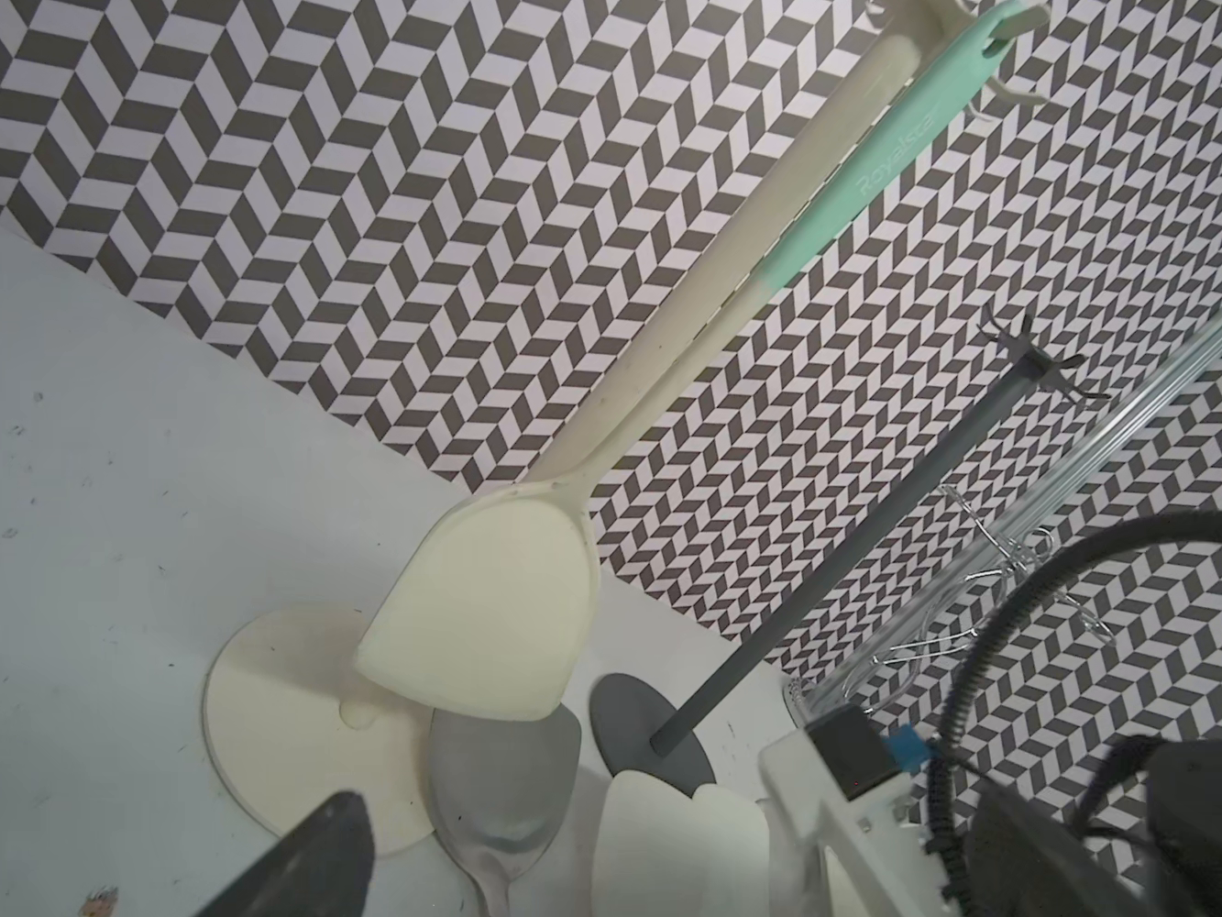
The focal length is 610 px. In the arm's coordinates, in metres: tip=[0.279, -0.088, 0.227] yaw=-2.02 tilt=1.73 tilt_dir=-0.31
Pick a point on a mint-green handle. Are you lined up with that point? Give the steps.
Mint-green handle: pixel (952, 82)
Going straight down, the gripper lands: below the image
Gap right in the image ≈ -0.009 m
Gap up in the image ≈ 0.154 m
Image right, in the arm's axes = (cos(yaw), sin(yaw)) = (cos(-2.02), sin(-2.02)) = (-0.434, -0.901)
Image up, in the arm's axes = (-sin(yaw), cos(yaw)) = (0.901, -0.434)
Move = gap right × image right + gap up × image up = -0.009 × (-0.434, -0.901) + 0.154 × (0.901, -0.434) = (0.143, -0.059) m
New position = tip + move = (0.279, -0.088) + (0.143, -0.059) = (0.422, -0.147) m
Length of the move = √(0.143² + (-0.059)²) = 0.155 m
Lined up (within 0.02 m)? 0.155 ≥ 0.02, so no
